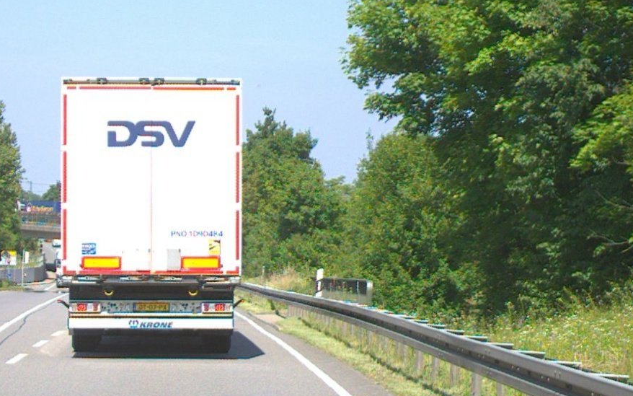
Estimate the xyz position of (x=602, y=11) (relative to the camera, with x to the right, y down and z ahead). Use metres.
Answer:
(4.75, -3.07, 41.55)

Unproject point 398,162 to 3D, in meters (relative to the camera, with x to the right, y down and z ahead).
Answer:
(2.55, -1.09, 77.43)

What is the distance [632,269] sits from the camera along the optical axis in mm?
43707

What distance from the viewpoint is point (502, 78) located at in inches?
1881

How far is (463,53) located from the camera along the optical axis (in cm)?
4779

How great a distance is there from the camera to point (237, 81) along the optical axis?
34320 millimetres

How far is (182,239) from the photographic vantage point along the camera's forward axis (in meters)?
34.5

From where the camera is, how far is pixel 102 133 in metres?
34.1

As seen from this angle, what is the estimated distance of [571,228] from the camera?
148 feet

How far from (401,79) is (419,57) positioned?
6.91 feet

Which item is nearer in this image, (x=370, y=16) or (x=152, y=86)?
(x=152, y=86)

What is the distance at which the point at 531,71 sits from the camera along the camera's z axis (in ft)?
168

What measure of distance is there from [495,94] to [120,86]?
15233 millimetres

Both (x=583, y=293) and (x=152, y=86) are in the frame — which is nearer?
(x=152, y=86)

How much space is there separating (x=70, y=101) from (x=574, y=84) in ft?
42.4

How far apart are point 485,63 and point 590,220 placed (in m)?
5.10

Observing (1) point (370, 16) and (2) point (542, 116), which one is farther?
(1) point (370, 16)

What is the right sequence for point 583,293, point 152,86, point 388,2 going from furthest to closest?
point 388,2 → point 583,293 → point 152,86

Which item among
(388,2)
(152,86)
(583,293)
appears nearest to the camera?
(152,86)

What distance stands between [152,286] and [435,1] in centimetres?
1617

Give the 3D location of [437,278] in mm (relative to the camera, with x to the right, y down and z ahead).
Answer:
(3626, 2408, 74562)

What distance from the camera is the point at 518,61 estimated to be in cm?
4589

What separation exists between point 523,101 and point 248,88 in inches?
491
